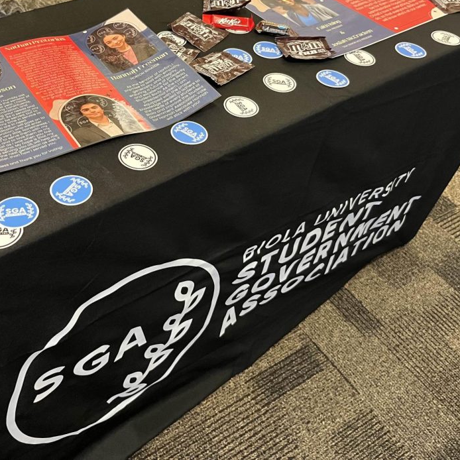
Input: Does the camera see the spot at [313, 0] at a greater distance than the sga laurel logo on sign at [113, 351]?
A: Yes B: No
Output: A
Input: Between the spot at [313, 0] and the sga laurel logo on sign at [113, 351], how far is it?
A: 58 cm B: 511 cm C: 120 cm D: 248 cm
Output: A
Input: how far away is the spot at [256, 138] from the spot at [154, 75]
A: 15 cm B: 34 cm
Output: A
